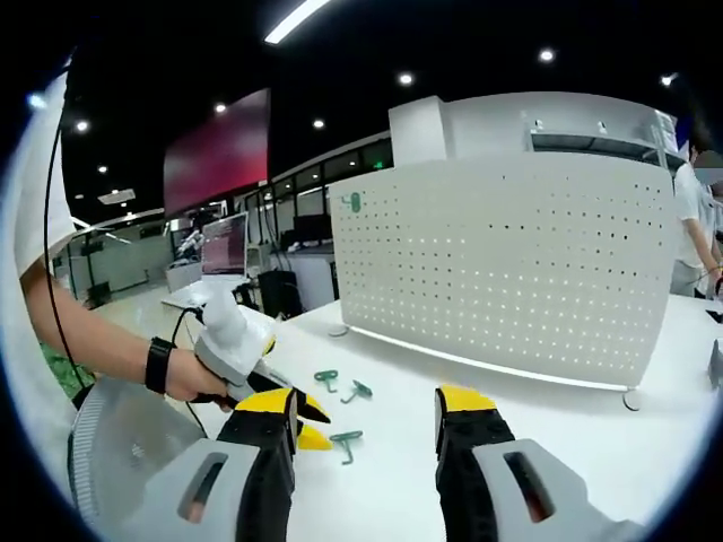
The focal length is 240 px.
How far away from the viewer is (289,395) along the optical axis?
95mm

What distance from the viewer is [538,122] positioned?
4.295 ft

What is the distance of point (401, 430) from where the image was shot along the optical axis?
27.5 cm

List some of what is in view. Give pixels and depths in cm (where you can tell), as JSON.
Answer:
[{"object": "hooks", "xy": [343, 440], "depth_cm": 26.0}, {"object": "white perforated mounting plate", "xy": [508, 271], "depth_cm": 32.5}, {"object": "person", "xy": [689, 215]}]

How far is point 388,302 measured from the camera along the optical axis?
50.8 cm

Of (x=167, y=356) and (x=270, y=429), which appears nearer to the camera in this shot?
(x=270, y=429)

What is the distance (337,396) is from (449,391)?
0.31 meters

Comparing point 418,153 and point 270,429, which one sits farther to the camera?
point 418,153

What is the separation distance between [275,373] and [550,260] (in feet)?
1.36

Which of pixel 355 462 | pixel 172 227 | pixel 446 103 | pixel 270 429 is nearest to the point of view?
pixel 270 429

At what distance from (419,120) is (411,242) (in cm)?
269.9

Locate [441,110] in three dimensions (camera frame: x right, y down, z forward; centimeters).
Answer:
(89.4, -199.2, 219.2)

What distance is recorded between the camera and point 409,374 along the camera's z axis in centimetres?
40.4

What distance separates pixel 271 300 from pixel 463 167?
8.778ft

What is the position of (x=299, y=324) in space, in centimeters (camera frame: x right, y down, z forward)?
(-18.9, 13.2, 66.7)

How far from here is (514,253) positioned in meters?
0.31

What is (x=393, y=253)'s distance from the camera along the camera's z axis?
468 mm

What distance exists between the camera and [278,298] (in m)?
2.62
